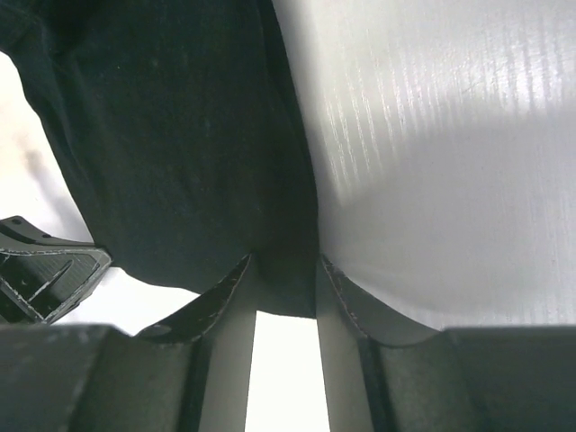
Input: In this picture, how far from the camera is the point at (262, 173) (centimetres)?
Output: Somewhere near 14.0 centimetres.
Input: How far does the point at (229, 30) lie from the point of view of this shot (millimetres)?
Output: Roughly 125 millimetres from the viewpoint.
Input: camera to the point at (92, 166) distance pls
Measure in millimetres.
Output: Looks like 233 millimetres.
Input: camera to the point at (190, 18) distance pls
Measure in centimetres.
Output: 13.4 centimetres from the camera.
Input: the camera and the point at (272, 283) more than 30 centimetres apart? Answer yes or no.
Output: no
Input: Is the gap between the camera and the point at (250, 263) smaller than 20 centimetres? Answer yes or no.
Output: yes
